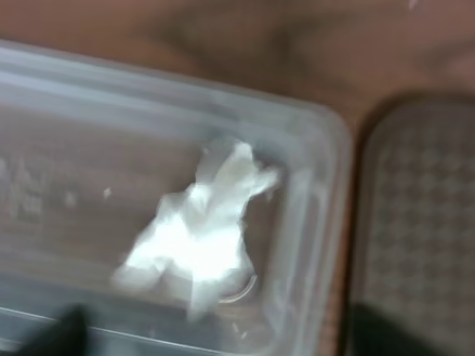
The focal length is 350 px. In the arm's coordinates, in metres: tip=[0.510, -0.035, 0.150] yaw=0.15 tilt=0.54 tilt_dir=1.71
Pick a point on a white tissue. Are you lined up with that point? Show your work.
White tissue: pixel (189, 250)
Going straight down, the gripper lands at: (216, 260)
Gap right in the picture ≈ -0.019 m
Gap up in the picture ≈ 0.007 m
Picture right, in the arm's axes = (cos(yaw), sin(yaw)) = (cos(0.15), sin(0.15)) = (0.989, 0.149)
Picture up, in the arm's axes = (-sin(yaw), cos(yaw)) = (-0.149, 0.989)
Move = gap right * picture right + gap up * picture up = -0.019 * (0.989, 0.149) + 0.007 * (-0.149, 0.989) = (-0.020, 0.004) m
Target = tip + move = (0.510, -0.035) + (-0.020, 0.004) = (0.490, -0.031) m
Distance to move = sqrt((-0.020)^2 + 0.004^2) = 0.02040 m
Lined up (within 0.02 m)? 0.02040 >= 0.02, so no
